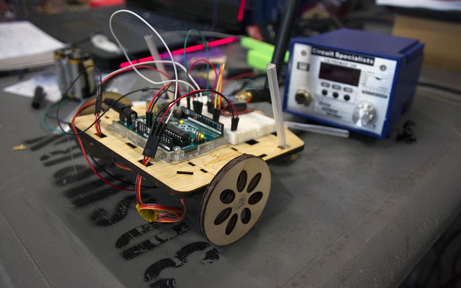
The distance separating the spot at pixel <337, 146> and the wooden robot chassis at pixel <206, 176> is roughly 21.2 centimetres.
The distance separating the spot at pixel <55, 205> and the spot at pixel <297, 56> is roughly 30.8 centimetres.
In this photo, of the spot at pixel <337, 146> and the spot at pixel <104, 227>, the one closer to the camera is the spot at pixel <104, 227>.
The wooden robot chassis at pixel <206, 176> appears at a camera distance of 42.5 centimetres.
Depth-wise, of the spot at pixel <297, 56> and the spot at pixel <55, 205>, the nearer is the spot at pixel <55, 205>.
